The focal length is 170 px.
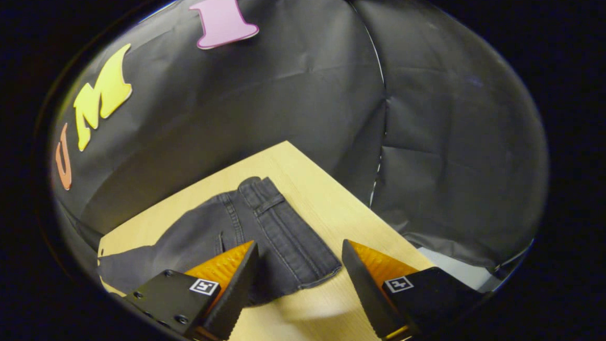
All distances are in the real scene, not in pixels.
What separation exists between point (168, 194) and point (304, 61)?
0.606m

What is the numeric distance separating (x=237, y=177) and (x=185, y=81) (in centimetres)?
31.1

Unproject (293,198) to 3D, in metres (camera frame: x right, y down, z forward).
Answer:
(-0.014, 0.047, 0.239)

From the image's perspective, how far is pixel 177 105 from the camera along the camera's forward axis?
0.295 m

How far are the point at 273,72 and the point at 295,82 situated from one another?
0.234 ft

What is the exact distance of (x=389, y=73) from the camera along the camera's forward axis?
430mm

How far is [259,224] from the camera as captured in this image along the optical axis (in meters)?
0.195

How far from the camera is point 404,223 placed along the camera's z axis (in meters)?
0.713

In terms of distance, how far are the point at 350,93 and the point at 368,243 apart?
48.0 cm

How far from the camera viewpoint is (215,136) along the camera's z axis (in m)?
0.391

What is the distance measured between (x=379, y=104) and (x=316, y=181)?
452 mm

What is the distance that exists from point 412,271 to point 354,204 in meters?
0.126

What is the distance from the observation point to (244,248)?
0.411ft

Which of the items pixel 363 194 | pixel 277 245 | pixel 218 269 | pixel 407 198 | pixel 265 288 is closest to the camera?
pixel 218 269

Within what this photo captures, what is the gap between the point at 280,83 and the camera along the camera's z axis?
391 millimetres

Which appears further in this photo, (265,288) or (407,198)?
(407,198)

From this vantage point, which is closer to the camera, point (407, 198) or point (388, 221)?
point (407, 198)

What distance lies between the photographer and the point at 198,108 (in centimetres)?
33.1

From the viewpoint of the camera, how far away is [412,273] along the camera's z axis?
0.209 feet

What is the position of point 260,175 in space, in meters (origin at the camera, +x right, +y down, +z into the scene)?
(-0.087, 0.011, 0.334)

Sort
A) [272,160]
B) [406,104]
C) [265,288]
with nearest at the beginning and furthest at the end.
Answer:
[265,288]
[272,160]
[406,104]

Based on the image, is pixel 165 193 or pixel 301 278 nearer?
pixel 301 278

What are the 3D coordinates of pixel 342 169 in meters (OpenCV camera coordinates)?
(0.144, -0.004, 0.591)
